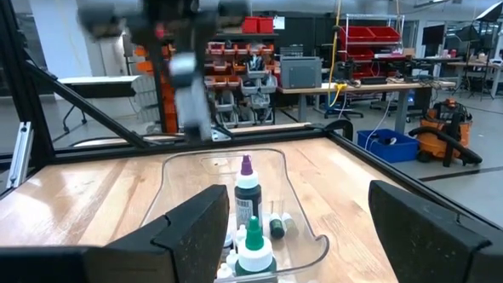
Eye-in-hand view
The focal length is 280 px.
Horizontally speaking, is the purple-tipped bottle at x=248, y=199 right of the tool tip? nope
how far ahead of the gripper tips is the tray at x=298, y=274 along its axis Around 5 inches to go.
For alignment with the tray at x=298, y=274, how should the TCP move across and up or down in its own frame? Go 1 inch right and 7 inches down.
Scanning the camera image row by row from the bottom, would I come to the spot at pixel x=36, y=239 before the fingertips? Yep.
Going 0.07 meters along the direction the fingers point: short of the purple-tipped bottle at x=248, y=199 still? yep
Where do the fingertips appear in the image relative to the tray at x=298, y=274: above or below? In the image, the fingertips are above the tray at x=298, y=274.
